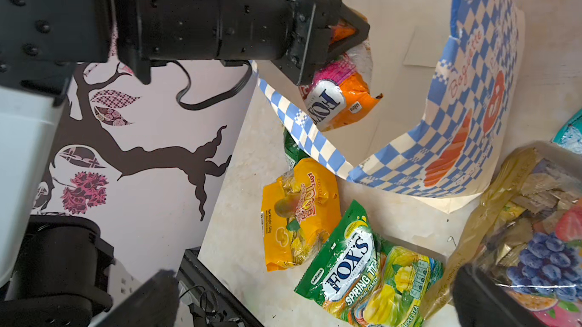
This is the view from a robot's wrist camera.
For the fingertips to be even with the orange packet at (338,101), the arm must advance 19 cm.
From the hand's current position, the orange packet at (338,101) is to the right.
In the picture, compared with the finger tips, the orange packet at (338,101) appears higher.
